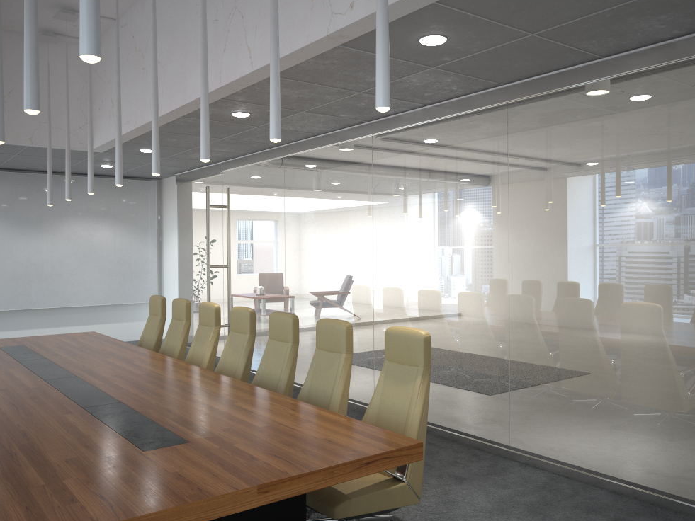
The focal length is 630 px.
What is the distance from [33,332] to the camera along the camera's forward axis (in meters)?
11.6

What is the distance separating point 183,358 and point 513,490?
4.10 metres

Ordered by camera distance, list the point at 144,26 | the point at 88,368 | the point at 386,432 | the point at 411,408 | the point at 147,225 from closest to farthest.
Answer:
1. the point at 386,432
2. the point at 411,408
3. the point at 88,368
4. the point at 144,26
5. the point at 147,225

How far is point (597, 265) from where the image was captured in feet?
16.9

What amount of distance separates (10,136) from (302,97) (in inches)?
186

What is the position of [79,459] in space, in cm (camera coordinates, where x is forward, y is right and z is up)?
(326, -139, -103)

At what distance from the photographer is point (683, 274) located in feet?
15.1

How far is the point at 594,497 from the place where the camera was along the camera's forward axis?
4.97 meters

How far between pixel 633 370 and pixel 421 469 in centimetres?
196

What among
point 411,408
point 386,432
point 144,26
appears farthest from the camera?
point 144,26

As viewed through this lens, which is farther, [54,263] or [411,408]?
[54,263]

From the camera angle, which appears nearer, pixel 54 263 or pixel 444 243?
pixel 444 243

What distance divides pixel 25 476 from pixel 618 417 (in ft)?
13.9

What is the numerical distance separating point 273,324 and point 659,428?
3.32m

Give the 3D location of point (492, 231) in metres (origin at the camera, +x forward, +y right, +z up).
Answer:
(6.03, 1.39, 0.28)

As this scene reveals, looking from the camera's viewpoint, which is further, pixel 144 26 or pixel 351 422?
pixel 144 26

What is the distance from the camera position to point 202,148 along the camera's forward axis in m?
4.55

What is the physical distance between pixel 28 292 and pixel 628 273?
33.7 ft

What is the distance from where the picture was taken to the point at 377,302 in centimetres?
742

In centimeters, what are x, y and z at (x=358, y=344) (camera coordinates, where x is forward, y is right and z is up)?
(772, 14, -103)

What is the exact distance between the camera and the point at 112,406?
437 cm

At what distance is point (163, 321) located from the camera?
26.8 ft

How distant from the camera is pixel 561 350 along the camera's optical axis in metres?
5.44
